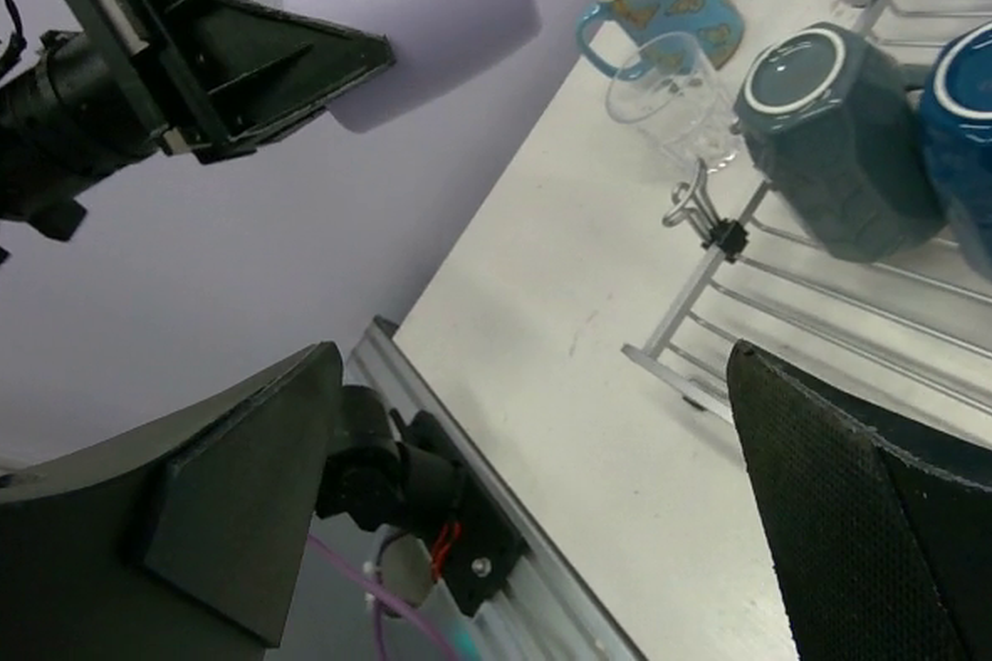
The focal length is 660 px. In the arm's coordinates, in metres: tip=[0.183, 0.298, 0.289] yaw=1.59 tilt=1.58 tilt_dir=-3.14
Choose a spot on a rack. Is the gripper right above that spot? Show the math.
Rack: pixel (908, 333)
Spot straight below the gripper: (932, 594)
Offset right in the picture ≈ 0.036 m (measured in the arm's xy plane; from this camera angle, the point appears left of the landing spot)
Offset up in the picture ≈ 0.129 m
Picture right, in the arm's axes = (cos(yaw), sin(yaw)) = (cos(1.59), sin(1.59)) = (-0.019, 1.000)
Picture up, in the arm's axes = (-sin(yaw), cos(yaw)) = (-1.000, -0.019)
Move = offset right · picture right + offset up · picture up = 0.036 · (-0.019, 1.000) + 0.129 · (-1.000, -0.019) = (-0.130, 0.034) m
New position = tip + move = (0.183, 0.298) + (-0.130, 0.034) = (0.053, 0.332) m
Length of the move = √((-0.130)² + 0.034²) = 0.134 m
Lined up (within 0.02 m)? 0.134 ≥ 0.02, so no
